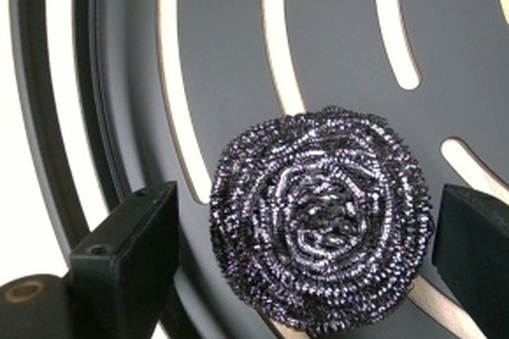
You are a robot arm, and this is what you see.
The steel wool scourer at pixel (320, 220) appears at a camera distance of 3.6 inches.
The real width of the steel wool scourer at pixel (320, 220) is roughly 2.1 inches.
